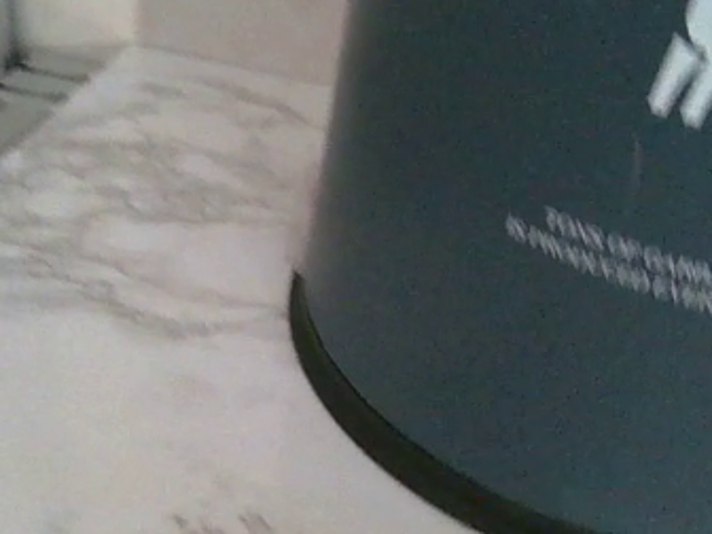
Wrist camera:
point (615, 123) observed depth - 18 centimeters
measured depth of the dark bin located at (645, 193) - 18 centimeters
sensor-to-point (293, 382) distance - 29 centimeters
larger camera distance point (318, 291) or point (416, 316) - Point (318, 291)
